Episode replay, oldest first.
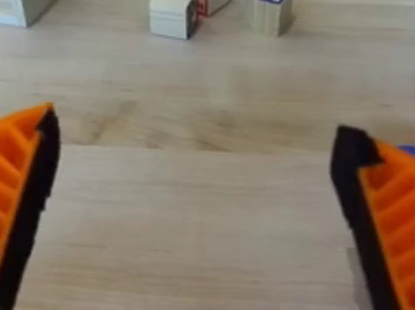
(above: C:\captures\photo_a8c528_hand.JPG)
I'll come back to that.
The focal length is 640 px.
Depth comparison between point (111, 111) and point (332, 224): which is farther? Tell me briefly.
Point (111, 111), by depth.
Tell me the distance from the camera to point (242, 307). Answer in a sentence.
It's roughly 32.5 cm from the lens.
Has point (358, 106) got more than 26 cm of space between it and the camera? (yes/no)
Yes.
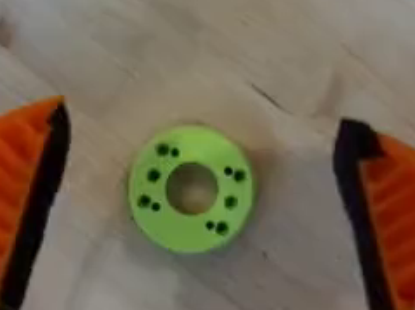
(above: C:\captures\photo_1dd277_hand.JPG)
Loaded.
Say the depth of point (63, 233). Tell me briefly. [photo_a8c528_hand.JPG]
About 35.6 cm from the camera.
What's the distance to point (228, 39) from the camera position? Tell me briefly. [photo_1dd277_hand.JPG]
Roughly 47.2 cm.
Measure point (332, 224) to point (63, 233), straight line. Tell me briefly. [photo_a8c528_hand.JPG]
Approximately 15.0 cm.
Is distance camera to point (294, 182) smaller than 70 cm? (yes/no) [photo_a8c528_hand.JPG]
Yes.
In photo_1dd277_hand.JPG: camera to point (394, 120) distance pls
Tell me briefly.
Depth: 47.3 cm.
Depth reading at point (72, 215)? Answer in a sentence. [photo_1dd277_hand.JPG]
Its depth is about 46.5 cm.
